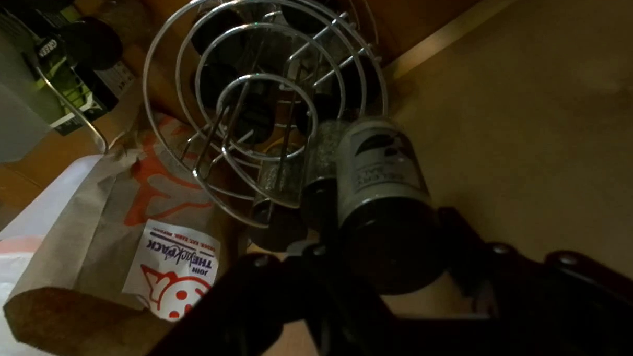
Query: the depth at the surface at column 534, row 216 (cm)? Round it. Return JSON.
Result: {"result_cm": 22}
Query: How much farther into the scene does the surface at column 7, row 153 lie than the container at column 383, row 164 (cm)? Round it. Return JSON.
Result: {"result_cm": 19}
Query: Work out which of the surface at column 608, row 138 and the surface at column 13, row 304 is closer to the camera. Return JSON.
Result: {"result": "surface at column 608, row 138"}
